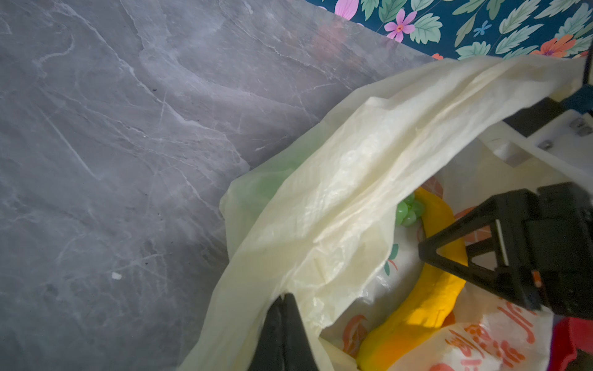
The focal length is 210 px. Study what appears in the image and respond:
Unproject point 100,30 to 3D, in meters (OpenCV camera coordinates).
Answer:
(-0.172, -0.138, 0.194)

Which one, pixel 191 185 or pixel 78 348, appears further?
pixel 191 185

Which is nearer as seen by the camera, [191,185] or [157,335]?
[157,335]

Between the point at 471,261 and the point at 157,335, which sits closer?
the point at 157,335

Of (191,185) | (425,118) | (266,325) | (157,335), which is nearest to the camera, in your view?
(266,325)

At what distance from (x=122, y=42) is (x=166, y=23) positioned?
0.05 meters

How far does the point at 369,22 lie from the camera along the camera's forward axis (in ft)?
1.33

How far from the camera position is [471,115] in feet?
0.34

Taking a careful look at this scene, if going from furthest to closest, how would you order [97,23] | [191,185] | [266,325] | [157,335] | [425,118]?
1. [97,23]
2. [191,185]
3. [157,335]
4. [425,118]
5. [266,325]

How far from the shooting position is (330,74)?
0.29 m

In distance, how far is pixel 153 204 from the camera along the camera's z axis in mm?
153

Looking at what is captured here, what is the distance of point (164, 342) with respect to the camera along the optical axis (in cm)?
12.6

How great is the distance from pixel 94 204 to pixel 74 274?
1.64 inches

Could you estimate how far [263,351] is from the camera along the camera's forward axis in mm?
61

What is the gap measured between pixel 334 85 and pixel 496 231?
224mm

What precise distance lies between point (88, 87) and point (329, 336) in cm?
26.5

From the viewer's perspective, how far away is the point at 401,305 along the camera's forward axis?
7.09 inches

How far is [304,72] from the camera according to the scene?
0.27m

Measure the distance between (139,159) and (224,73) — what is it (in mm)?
123

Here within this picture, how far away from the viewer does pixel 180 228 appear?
15.3 cm

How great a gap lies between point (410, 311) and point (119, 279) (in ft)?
0.70

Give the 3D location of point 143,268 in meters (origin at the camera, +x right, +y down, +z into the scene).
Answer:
(-0.093, 0.050, 0.137)

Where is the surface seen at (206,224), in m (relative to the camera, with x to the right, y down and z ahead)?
(-0.061, 0.027, 0.160)
